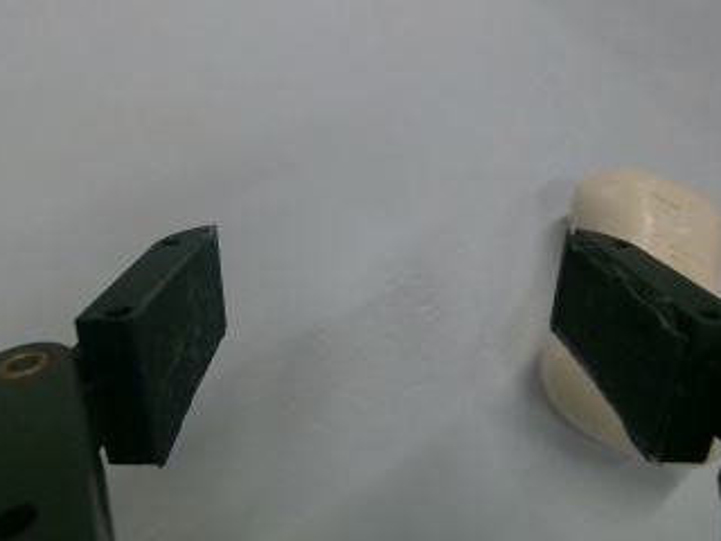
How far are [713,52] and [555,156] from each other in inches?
5.71

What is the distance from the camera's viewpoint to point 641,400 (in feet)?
0.268

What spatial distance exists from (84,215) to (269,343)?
69 mm

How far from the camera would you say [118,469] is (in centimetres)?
11.7

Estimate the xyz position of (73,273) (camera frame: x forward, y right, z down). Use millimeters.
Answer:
(138, -82, 1)

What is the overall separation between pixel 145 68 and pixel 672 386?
18.9 centimetres

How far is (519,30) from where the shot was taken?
0.238 metres

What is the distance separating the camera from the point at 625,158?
20.6cm

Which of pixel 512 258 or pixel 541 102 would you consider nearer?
pixel 512 258

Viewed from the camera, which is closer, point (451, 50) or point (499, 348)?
point (499, 348)

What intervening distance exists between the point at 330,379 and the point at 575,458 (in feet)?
0.241

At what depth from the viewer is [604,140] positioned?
20.9 centimetres

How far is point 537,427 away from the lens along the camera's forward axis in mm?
141

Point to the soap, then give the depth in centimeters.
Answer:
[659, 231], 14.3 centimeters

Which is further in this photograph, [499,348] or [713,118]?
[713,118]

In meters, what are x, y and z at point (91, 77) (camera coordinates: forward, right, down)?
(0.173, -0.096, -0.069)

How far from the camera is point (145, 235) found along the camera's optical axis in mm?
148

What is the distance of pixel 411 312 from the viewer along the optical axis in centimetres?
15.2
